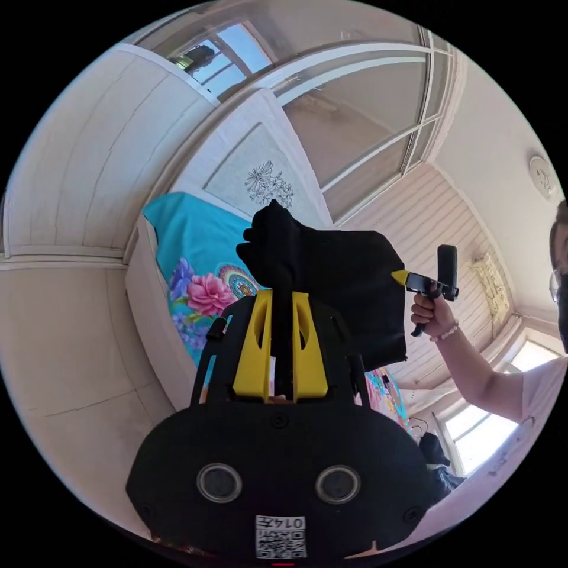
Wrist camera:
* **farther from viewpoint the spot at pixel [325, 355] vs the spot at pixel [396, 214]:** The spot at pixel [396, 214]
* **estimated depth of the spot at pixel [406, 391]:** 69 inches
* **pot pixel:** Not in this picture
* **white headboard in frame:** Yes
